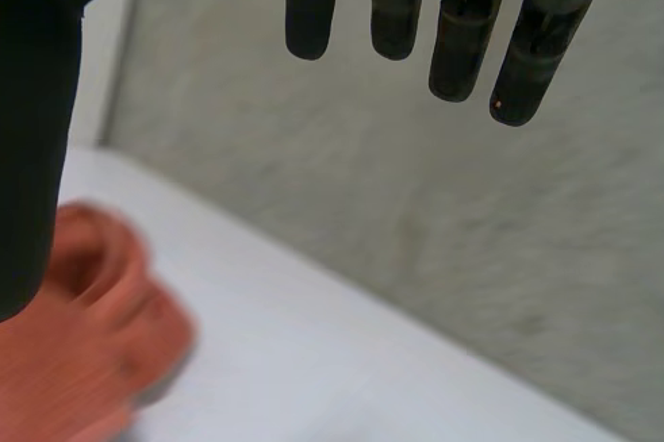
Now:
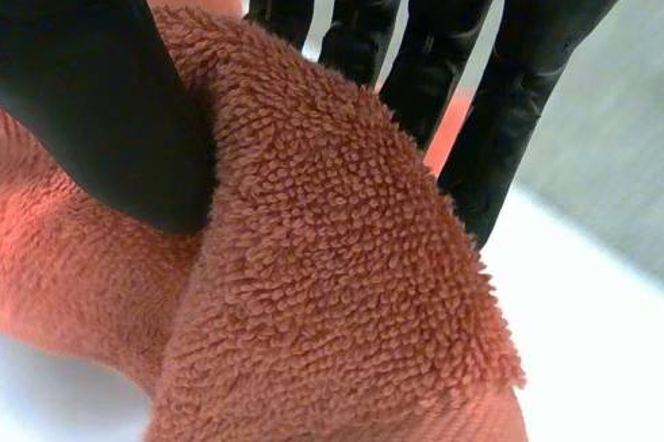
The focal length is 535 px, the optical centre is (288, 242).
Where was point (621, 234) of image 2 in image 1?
out of view
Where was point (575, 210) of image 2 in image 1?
[622, 419]
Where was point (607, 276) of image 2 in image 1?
out of view
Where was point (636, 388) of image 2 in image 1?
out of view
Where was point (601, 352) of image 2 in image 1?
out of view
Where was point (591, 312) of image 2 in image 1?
out of view
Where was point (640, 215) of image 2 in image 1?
out of view
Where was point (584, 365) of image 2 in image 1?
out of view
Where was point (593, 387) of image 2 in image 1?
out of view
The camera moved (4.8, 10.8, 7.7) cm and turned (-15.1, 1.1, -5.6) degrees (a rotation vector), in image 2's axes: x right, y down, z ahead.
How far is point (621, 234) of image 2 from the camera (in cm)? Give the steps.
In image 1: out of view, so can't triangulate
Depth by eye ≈ 55.4 cm
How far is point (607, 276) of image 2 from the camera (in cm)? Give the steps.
In image 1: out of view, so can't triangulate
Depth by eye ≈ 51.2 cm
